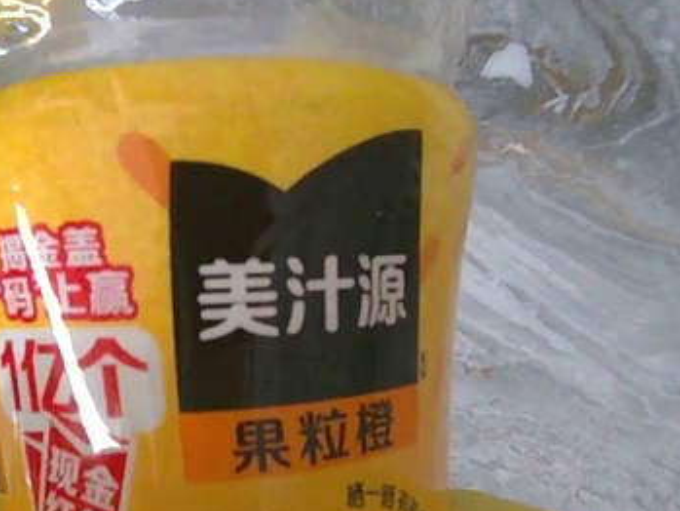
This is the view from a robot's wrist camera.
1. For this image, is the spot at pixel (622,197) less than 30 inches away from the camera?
Yes
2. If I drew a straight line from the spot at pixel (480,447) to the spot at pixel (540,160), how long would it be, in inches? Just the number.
4.5
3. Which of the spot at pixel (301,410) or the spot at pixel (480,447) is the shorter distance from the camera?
spot at pixel (301,410)
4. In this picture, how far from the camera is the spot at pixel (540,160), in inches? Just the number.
12.4
